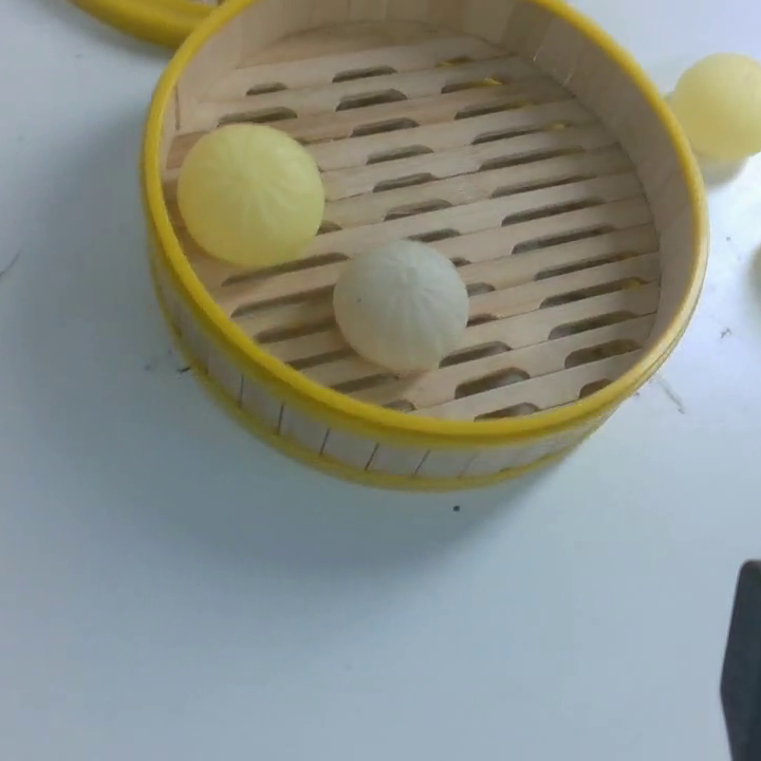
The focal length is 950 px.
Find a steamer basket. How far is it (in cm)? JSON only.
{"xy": [480, 119], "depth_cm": 43.2}
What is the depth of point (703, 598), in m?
0.395
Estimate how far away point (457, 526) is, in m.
0.385
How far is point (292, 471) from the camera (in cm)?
37.9
